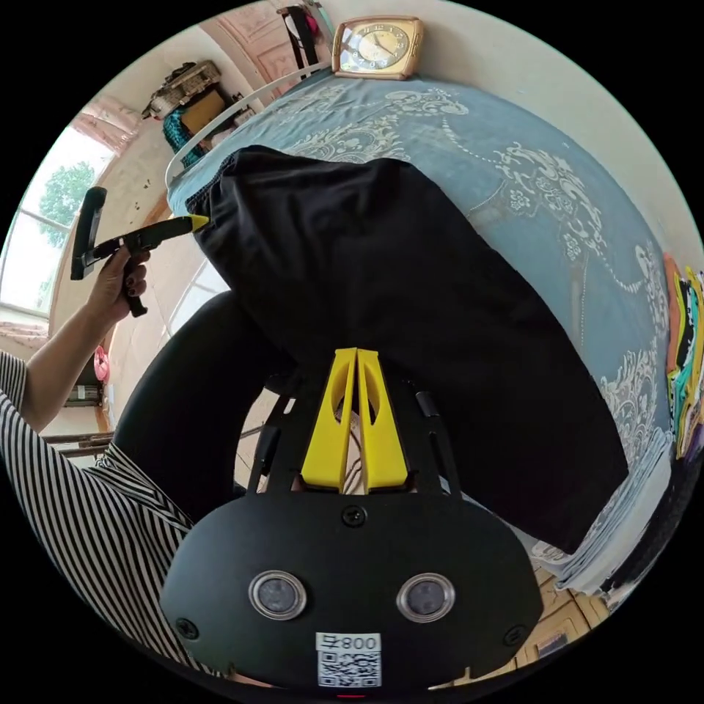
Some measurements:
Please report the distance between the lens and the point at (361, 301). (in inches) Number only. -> 8.4
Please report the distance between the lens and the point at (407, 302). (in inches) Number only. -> 8.0
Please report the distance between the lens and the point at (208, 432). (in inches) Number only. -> 8.4
